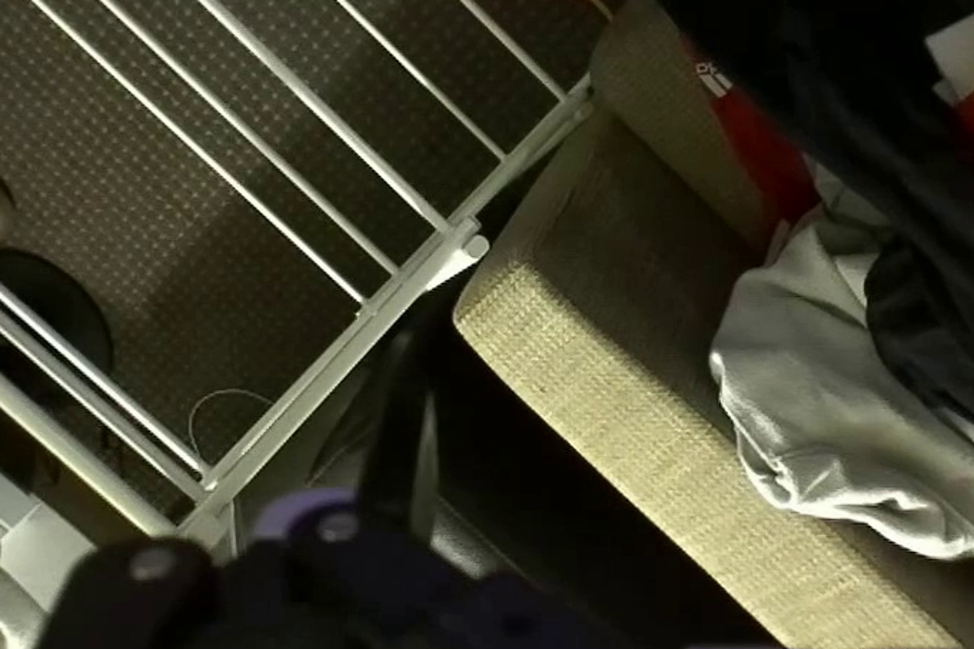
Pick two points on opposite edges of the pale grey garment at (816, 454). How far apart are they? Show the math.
Physical span ≈ 13.2 cm
Edges: (755, 486), (920, 401)
Span in pixels = √((920 - 755)² + (486 - 401)²) = 186 px
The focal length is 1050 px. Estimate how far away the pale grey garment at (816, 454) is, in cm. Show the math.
Depth = focal length · physical span / span in pixels = 1050 · 13.2 / 186 = 74.5 cm
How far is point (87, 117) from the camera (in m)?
1.56
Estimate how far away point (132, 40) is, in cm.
147.9
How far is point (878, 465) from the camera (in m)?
0.74
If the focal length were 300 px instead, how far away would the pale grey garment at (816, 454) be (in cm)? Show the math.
Depth = focal length · physical span / span in pixels = 300 · 13.2 / 186 = 21.3 cm
